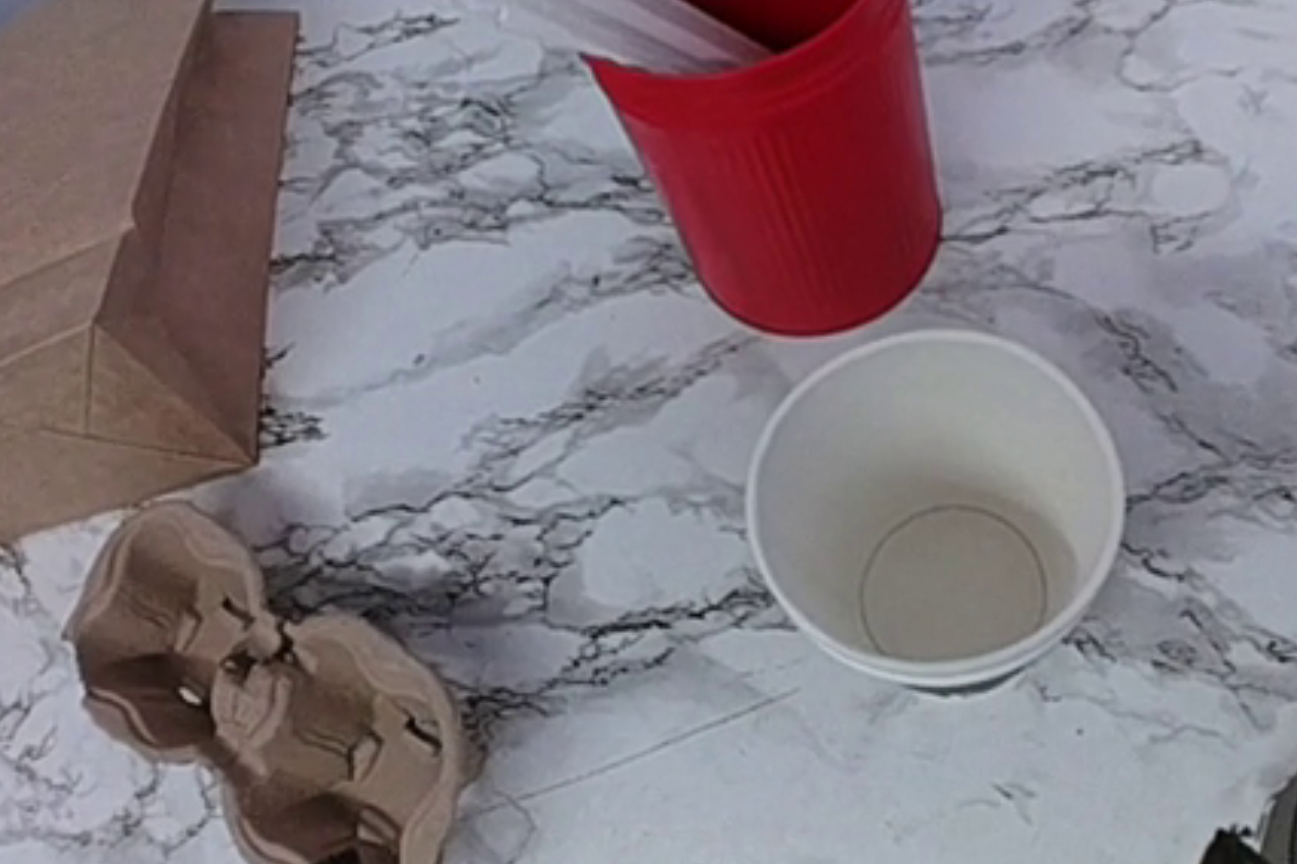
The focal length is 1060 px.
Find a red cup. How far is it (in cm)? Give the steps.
Pixel: (785, 160)
Opposite edges: (620, 119), (916, 74)
Apparent span = sqrt((916 - 620)^2 + (119 - 74)^2) = 299 px
Actual span: about 9.5 cm
Depth = focal length * actual span / apparent span = 1060 * 9.5 / 299 = 33.7 cm
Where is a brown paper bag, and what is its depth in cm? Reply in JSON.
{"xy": [47, 288], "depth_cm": 36.9}
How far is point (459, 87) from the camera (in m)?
0.521
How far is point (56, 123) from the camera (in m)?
0.432
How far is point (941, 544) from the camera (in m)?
0.346
